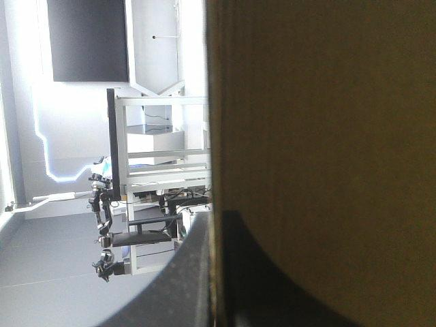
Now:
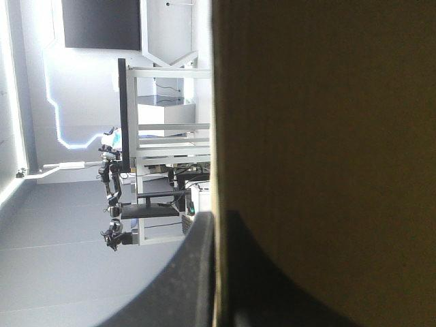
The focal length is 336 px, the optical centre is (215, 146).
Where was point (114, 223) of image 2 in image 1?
[105, 253]
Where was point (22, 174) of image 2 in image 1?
[11, 208]
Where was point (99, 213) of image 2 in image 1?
[90, 245]
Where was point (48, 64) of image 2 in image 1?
[37, 98]
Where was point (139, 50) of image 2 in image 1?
[127, 81]
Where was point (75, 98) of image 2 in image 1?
[64, 130]
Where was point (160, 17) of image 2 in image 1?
[147, 49]
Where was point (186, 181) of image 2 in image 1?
[177, 206]
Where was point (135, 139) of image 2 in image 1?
[125, 166]
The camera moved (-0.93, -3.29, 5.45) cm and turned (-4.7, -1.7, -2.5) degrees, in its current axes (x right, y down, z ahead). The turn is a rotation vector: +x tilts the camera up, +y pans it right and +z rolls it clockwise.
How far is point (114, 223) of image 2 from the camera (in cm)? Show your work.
In image 1: (105, 253)
Lens distortion: small
With the camera's turn undone = (105, 253) rotated by (4.7, 1.7, 2.5) degrees = (114, 218)
Disparity in y = 218 - 223 = -5 px, too small to triangulate
Depth ~ 294.4 cm
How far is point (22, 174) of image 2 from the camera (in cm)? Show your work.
In image 1: (11, 208)
Lens distortion: small
With the camera's turn undone = (11, 208) rotated by (4.7, 1.7, 2.5) degrees = (25, 171)
Disparity in x = 25 - 22 = 3 px, too small to triangulate
Depth ~ 313.9 cm
